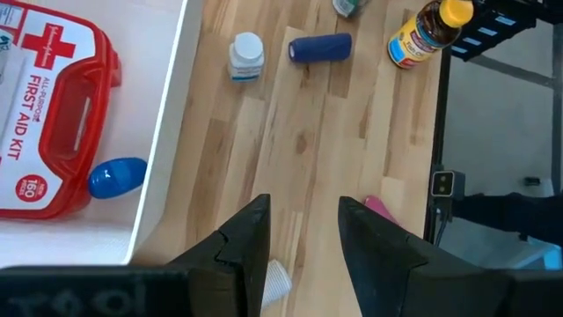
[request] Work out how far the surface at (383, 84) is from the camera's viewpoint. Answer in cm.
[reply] 52.6 cm
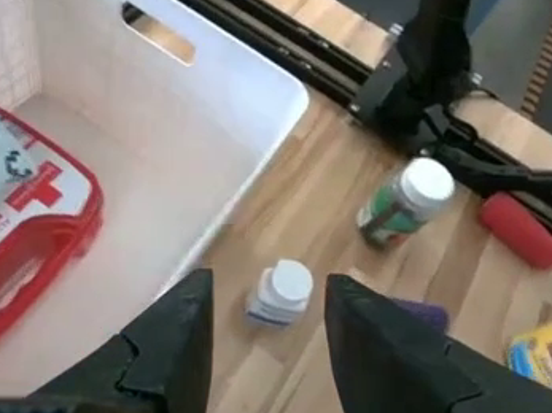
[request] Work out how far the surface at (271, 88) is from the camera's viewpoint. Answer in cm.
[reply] 41.8 cm
